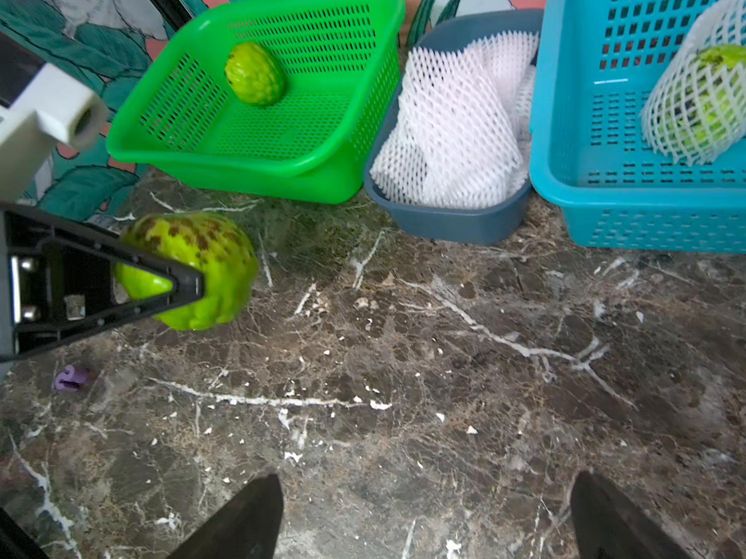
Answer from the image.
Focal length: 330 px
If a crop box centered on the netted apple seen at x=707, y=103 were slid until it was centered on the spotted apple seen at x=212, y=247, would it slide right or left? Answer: left
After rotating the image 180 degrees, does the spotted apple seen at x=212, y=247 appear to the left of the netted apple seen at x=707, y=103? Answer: no
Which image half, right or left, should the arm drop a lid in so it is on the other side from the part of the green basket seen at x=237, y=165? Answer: right
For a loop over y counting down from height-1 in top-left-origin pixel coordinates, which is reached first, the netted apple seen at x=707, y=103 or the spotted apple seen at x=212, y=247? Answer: the spotted apple
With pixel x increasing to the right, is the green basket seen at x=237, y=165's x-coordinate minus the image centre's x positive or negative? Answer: negative
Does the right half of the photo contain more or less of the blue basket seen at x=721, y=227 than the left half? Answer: more
